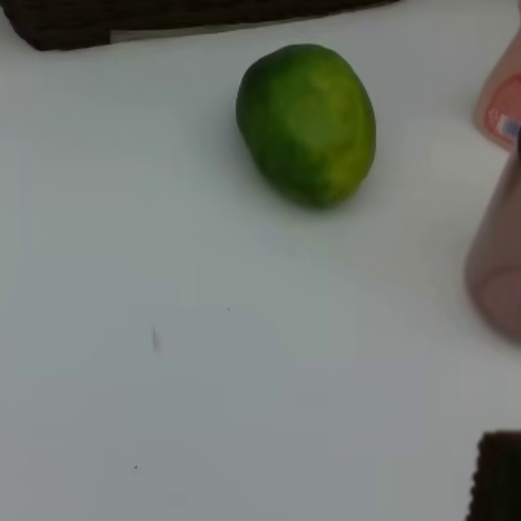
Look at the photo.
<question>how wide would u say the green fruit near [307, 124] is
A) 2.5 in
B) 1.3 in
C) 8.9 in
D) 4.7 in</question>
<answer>A</answer>
